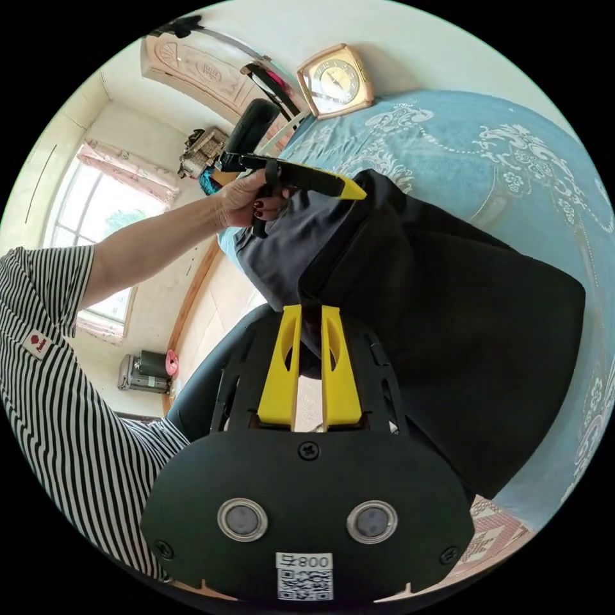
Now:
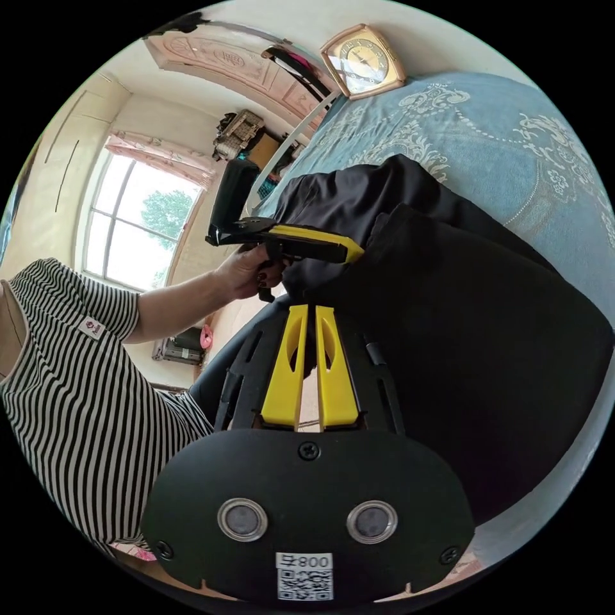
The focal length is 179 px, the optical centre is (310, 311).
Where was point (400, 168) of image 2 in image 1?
[370, 180]
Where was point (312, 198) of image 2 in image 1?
[285, 210]
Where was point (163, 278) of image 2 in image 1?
[123, 304]
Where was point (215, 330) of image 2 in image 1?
[180, 356]
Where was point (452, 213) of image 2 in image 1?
[420, 215]
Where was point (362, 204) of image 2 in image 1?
[336, 213]
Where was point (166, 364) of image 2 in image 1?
[132, 394]
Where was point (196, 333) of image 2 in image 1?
[160, 359]
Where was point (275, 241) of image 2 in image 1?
moved
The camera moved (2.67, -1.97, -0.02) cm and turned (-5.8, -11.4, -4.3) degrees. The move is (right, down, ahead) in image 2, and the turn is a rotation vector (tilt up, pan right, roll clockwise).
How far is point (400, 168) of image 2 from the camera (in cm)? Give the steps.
Same point in image 1: (370, 180)
Lens distortion: too large to triangulate
Depth by eye ≈ 18.3 cm
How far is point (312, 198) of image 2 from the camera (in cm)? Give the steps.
Same point in image 1: (285, 210)
Lens distortion: too large to triangulate
Depth by eye ≈ 34.1 cm
